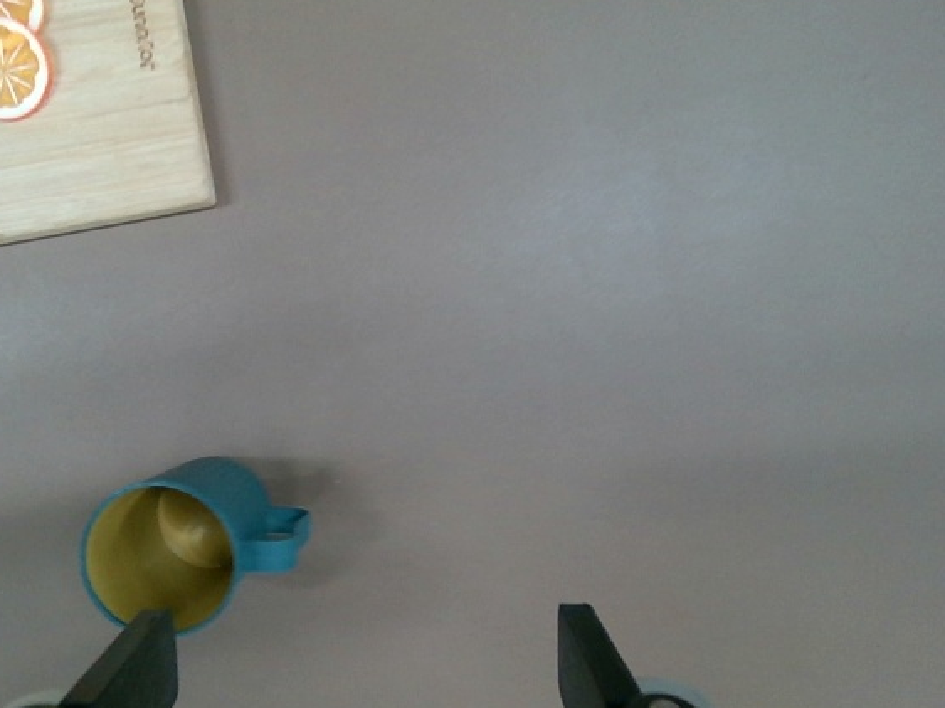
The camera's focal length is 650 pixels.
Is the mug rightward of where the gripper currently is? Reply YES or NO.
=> NO
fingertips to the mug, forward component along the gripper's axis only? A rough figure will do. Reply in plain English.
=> The remaining forward travel before the fingers are even with the mug is 0.24 m.
